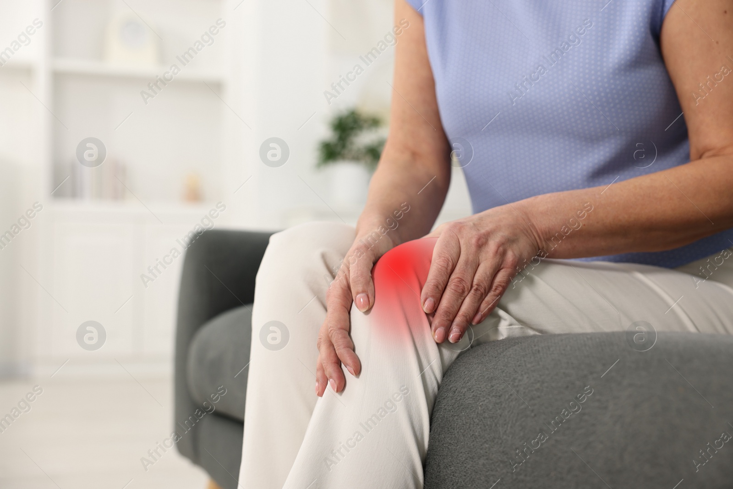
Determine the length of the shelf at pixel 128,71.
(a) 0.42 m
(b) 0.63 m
b

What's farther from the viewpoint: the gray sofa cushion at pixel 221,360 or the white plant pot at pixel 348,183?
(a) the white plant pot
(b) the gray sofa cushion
a

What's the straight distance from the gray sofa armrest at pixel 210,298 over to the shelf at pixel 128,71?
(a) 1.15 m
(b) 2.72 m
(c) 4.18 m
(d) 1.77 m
d

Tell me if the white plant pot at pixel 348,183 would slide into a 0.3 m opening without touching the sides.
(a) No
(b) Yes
b

